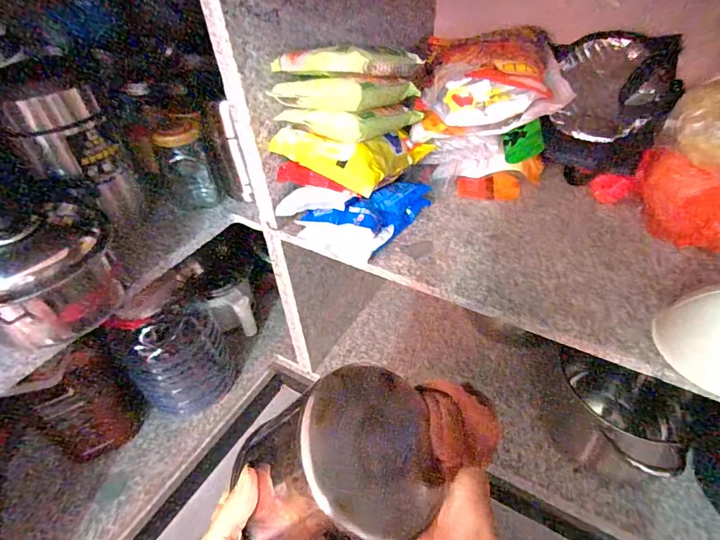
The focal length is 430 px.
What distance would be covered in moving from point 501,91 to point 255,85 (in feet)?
1.042

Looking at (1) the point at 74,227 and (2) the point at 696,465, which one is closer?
(1) the point at 74,227

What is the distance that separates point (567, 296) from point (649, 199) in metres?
0.204

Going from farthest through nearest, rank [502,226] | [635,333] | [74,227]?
[502,226] → [74,227] → [635,333]

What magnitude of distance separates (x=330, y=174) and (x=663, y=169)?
17.00 inches

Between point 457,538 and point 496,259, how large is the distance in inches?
13.92

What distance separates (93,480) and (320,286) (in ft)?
1.628

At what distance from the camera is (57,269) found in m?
0.467

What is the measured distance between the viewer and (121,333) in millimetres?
765

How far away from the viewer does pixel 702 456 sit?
62.3cm

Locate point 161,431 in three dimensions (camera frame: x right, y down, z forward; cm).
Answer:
(-36.4, 29.6, 80.9)

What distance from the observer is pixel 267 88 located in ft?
1.758

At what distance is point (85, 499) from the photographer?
725mm

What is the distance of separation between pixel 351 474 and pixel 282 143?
0.439m

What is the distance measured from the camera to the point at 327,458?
25.6cm

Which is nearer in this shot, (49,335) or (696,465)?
(49,335)

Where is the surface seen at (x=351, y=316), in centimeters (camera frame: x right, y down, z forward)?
(-1.6, 10.0, 93.6)

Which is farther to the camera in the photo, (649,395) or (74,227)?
(649,395)

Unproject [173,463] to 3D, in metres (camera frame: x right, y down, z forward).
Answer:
(-0.323, 0.338, 0.767)

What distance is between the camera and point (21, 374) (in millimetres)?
484

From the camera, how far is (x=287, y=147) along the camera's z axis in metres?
0.579

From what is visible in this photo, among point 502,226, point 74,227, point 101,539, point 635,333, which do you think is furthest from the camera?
point 101,539

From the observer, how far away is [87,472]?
74.3 centimetres
